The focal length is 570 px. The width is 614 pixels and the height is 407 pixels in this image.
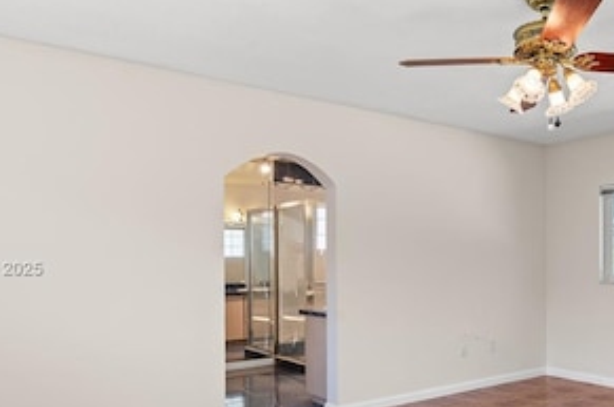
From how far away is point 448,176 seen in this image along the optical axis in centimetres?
545

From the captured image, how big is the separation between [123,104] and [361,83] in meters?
1.57

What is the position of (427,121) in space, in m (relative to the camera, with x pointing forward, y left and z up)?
(5.34, -1.15, 0.75)

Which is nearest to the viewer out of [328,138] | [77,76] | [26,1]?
[26,1]

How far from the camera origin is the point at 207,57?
405 cm

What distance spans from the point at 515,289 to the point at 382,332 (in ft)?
5.78

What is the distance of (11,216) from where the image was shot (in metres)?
3.84

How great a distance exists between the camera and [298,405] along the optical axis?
5111mm

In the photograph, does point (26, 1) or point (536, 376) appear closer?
point (26, 1)

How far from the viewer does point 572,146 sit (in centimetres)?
581

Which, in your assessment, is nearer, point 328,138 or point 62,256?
point 62,256

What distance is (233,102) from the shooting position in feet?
14.9

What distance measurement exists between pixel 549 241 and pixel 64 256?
4.60 metres

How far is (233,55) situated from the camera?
3.97 metres

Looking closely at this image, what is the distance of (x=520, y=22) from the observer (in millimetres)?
3046

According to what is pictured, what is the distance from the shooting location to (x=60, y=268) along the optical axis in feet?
12.8

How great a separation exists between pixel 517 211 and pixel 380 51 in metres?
2.98

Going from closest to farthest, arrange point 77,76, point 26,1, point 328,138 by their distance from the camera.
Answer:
point 26,1
point 77,76
point 328,138

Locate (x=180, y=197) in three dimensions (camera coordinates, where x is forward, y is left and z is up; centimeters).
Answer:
(428, 80, 1)

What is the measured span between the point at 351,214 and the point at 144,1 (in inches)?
89.4

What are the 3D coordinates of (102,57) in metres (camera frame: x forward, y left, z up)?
(4.16, 1.20, 0.88)

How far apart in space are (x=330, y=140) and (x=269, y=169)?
2602mm

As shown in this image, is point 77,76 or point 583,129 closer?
point 77,76
